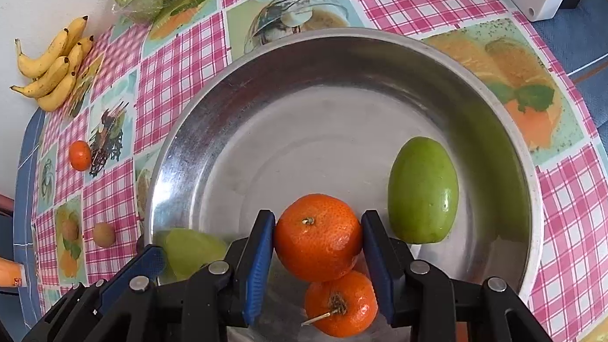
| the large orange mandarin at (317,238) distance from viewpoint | 4 inches |
